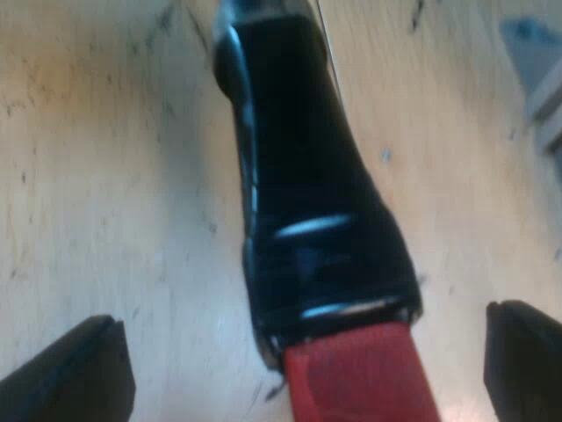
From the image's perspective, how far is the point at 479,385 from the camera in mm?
247

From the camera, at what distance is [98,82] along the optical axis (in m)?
0.301

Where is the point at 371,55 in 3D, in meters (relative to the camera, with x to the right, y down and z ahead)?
(0.047, -0.095, 0.302)

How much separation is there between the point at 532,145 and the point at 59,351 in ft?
0.852

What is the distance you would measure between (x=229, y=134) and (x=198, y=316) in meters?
0.098

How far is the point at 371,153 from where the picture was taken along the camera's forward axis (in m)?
0.283

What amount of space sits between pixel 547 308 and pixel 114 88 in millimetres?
253

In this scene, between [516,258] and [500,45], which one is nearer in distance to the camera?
[516,258]

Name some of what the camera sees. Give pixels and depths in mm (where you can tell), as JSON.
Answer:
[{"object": "handle", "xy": [307, 202]}, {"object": "wooden table", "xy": [106, 175], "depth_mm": 284}]

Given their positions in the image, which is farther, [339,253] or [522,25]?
[522,25]

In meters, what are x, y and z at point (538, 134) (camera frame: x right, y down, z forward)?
(0.132, -0.047, 0.282)

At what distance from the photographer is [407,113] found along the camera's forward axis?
0.290 meters

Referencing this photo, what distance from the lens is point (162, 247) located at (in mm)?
271

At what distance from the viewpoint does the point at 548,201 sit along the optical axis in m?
0.273

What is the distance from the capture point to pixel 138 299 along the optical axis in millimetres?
263

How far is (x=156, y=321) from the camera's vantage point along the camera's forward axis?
260 mm

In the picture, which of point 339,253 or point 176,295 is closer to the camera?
point 339,253

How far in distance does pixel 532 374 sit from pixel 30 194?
260 mm
